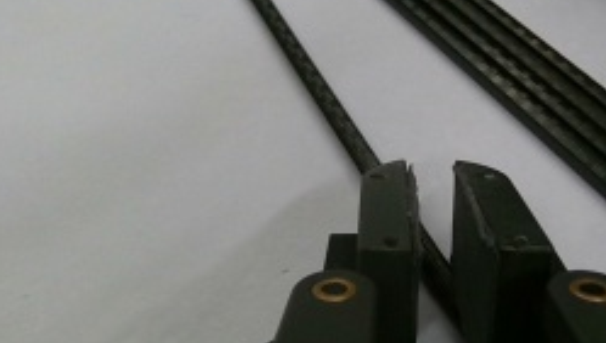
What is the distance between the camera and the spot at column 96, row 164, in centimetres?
roughly 13cm

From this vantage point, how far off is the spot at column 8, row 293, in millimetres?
roughly 115mm

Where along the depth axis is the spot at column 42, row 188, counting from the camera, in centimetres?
roughly 13cm

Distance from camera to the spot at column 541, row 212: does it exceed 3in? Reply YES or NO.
YES

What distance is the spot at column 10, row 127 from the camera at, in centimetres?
roughly 13cm

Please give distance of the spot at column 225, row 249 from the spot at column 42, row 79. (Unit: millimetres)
roughly 65mm

